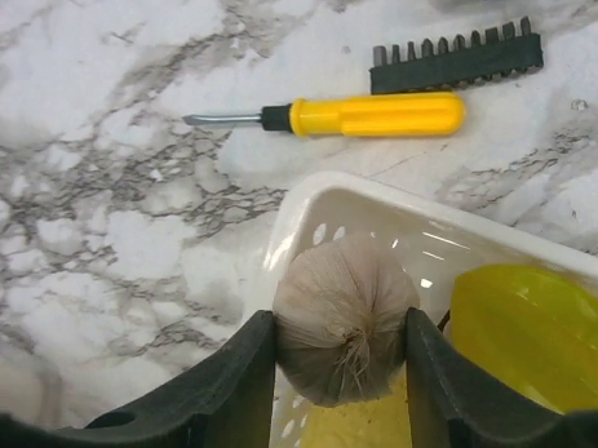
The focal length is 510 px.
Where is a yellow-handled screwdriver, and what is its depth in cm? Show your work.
Location: (375, 115)
Edges: (324, 101), (325, 135)
Size in pixels = √((325 − 324)² + (135 − 101)²) = 34 px
Real size ≈ 1.6 cm
Distance from the camera = focal length × real size ÷ size in pixels = 510 × 1.6 ÷ 34 = 24.0 cm
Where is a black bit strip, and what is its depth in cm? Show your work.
Location: (457, 62)
Edges: (370, 76), (540, 43)
Size in pixels = √((540 − 370)² + (76 − 43)²) = 173 px
Real size ≈ 7.7 cm
Distance from the camera = focal length × real size ÷ size in pixels = 510 × 7.7 ÷ 173 = 22.7 cm
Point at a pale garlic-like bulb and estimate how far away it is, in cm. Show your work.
Location: (341, 332)
Edges: (339, 239), (356, 402)
Size in pixels = √((356 − 339)² + (402 − 239)²) = 164 px
Real size ≈ 4.5 cm
Distance from the camera = focal length × real size ÷ size in pixels = 510 × 4.5 ÷ 164 = 14.0 cm
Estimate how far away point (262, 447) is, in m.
0.105
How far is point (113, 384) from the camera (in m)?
0.302
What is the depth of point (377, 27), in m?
0.247
